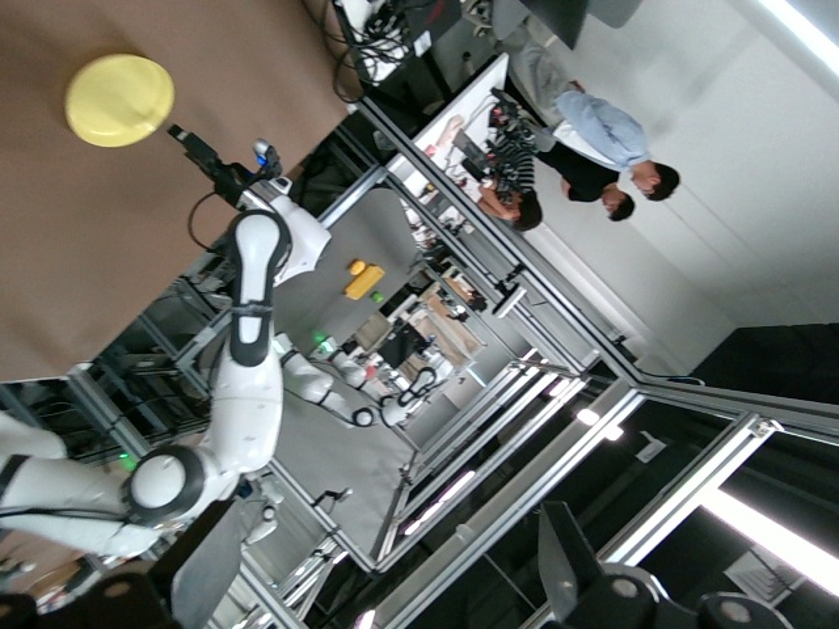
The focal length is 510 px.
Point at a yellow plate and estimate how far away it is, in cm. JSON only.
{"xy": [121, 97], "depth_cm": 87.4}
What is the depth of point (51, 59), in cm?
74.9
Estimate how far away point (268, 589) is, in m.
1.32
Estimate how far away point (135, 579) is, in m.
0.11
